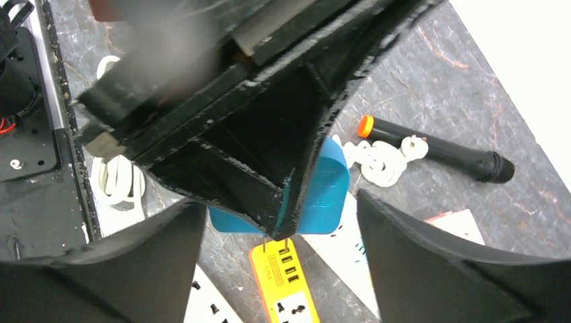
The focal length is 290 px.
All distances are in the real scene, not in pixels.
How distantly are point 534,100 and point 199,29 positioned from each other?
0.68 meters

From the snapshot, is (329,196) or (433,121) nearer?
(329,196)

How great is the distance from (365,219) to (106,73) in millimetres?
114

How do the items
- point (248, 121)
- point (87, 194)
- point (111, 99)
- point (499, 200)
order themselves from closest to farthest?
point (111, 99) < point (248, 121) < point (87, 194) < point (499, 200)

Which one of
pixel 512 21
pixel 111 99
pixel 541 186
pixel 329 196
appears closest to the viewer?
pixel 111 99

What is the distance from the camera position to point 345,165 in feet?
0.41

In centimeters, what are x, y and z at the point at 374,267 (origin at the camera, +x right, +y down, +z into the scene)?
(3.8, 4.5, 12.3)

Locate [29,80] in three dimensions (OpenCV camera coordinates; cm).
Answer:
(-29.9, -9.7, 33.9)

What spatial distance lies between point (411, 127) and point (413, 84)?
3.38 inches

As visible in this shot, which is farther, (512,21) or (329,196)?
(512,21)

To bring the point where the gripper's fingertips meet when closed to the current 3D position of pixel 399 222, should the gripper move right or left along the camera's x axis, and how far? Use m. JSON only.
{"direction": "right", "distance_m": 0.040}

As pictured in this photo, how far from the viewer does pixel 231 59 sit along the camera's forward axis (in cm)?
7.5

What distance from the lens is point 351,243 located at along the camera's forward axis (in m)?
0.35

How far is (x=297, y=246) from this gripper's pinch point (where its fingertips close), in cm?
23.3

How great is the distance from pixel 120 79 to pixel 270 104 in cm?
4.1

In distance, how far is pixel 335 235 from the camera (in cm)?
34.9

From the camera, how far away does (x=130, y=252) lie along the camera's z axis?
0.08 m

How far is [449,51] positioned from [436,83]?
0.09 metres

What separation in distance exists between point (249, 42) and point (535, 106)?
66.4cm

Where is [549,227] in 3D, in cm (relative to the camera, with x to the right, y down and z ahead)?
(42.9, 10.6, 46.6)

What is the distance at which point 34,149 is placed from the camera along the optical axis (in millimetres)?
322

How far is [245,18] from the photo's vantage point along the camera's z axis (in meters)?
0.06

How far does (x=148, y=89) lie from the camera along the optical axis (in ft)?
0.23

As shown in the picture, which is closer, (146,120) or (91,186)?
(146,120)

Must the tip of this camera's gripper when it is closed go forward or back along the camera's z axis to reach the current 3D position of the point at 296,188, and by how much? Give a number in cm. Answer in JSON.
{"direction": "back", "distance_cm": 3.3}

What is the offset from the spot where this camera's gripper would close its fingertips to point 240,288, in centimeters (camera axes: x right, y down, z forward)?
(-4.9, 12.8, 18.4)

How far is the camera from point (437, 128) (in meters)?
0.48
